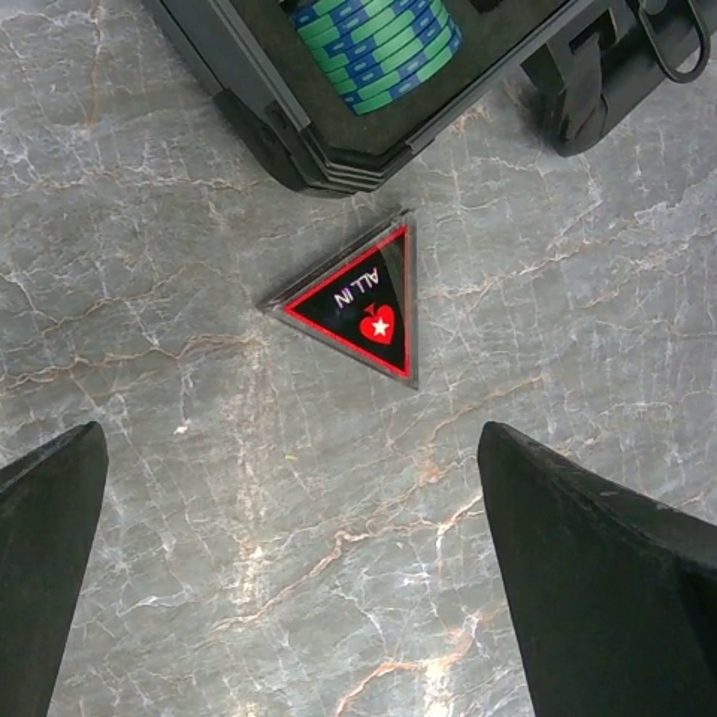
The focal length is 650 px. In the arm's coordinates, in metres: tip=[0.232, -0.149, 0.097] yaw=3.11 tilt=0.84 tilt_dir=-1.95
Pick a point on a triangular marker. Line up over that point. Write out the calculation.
Triangular marker: pixel (348, 305)
Going straight down, the gripper lands at: (205, 389)
Error right in the image ≈ 0.052 m
Error up in the image ≈ 0.029 m
Image right, in the arm's axes = (cos(yaw), sin(yaw)) = (cos(3.11), sin(3.11)) = (-1.000, 0.032)
Image up, in the arm's axes = (-sin(yaw), cos(yaw)) = (-0.032, -1.000)
Move = error right × image right + error up × image up = 0.052 × (-1.000, 0.032) + 0.029 × (-0.032, -1.000) = (-0.053, -0.027) m
Goal = tip + move = (0.232, -0.149) + (-0.053, -0.027) = (0.179, -0.176) m
Distance to move = √((-0.053)² + (-0.027)²) = 0.059 m
Already lined up (within 0.02 m)? 0.059 ≥ 0.02, so no
